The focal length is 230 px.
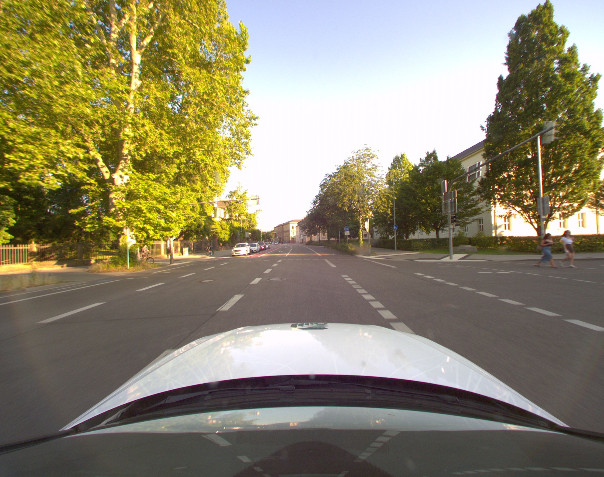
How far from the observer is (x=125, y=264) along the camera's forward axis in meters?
16.0

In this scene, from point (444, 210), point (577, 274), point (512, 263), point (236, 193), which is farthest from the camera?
point (236, 193)

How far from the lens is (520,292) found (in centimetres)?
599

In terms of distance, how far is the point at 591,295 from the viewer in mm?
5543

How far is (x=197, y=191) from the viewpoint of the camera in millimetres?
38919

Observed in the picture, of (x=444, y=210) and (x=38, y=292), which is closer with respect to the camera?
(x=38, y=292)

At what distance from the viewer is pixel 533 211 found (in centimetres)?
2000

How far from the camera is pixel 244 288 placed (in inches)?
283

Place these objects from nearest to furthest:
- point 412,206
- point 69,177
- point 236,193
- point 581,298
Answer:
point 581,298 → point 69,177 → point 412,206 → point 236,193

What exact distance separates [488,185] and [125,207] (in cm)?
3181

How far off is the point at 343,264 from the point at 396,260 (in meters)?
4.63

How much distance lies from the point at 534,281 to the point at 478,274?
1697 millimetres

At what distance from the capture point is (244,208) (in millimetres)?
75590

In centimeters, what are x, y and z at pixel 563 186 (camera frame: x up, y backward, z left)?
(458, -2088, -2380)

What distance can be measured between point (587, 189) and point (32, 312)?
31.2 m

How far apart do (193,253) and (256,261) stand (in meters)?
20.2

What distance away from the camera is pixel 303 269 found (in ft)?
39.0

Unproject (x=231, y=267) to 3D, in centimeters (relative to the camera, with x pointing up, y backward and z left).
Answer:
(-190, -1424, 472)

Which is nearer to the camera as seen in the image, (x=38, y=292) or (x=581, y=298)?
(x=581, y=298)

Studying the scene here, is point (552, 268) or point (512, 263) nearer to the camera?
point (552, 268)

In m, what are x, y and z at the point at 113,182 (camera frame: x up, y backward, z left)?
(3.88, -16.34, 13.94)

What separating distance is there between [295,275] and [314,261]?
667 centimetres

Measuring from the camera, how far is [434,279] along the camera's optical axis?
8.20m
